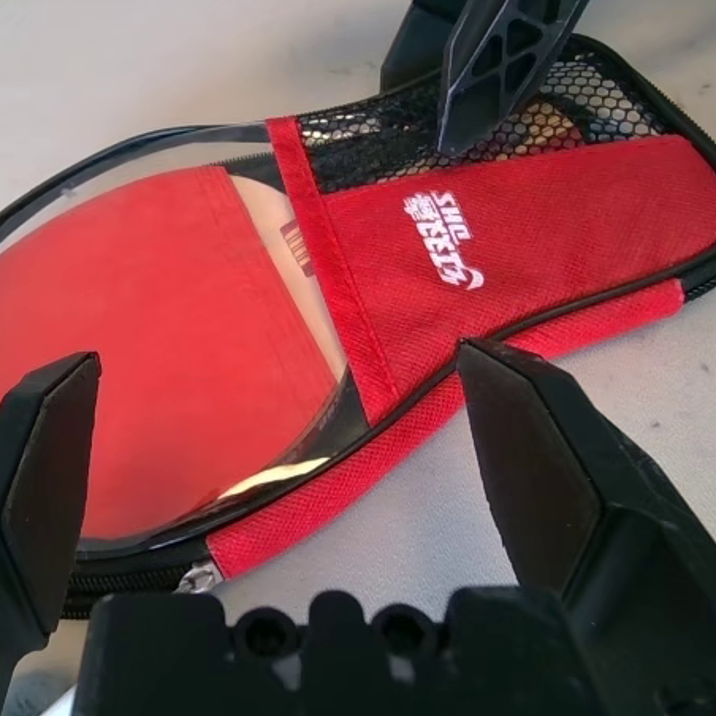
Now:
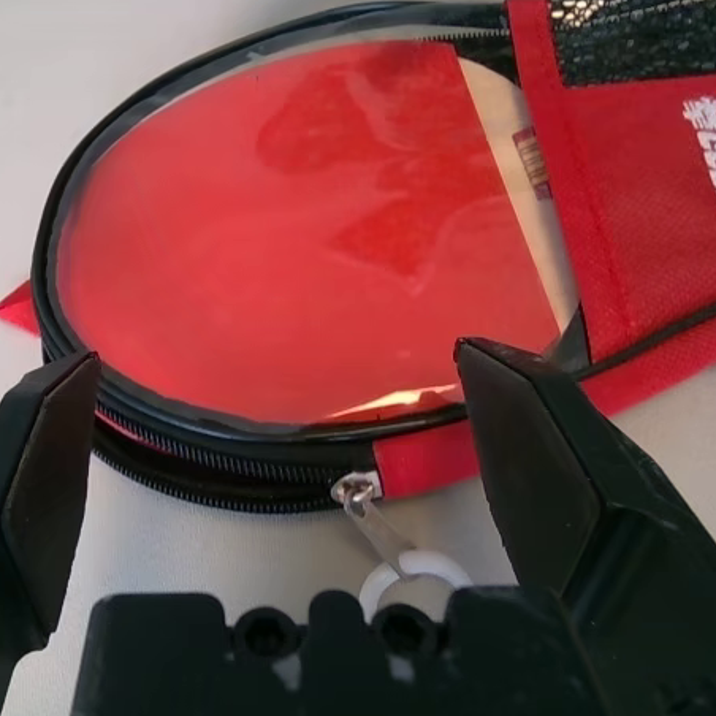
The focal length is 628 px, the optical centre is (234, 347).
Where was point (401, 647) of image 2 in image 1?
on the gripper
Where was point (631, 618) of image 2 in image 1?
on the gripper
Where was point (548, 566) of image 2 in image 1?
on the gripper
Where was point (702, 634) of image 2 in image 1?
on the gripper
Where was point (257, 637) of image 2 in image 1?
on the gripper
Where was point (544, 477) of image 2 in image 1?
on the gripper
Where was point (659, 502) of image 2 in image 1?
on the gripper
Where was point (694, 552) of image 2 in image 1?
on the gripper
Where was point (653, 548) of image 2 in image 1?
on the gripper
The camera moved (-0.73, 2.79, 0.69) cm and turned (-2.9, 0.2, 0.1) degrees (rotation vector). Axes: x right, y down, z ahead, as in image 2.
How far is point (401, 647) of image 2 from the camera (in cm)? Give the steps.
Same point in image 1: it moves with the camera, so can't triangulate
Depth ~ 5.8 cm
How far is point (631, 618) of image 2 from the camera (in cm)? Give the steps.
Same point in image 1: it moves with the camera, so can't triangulate
Depth ~ 6.9 cm
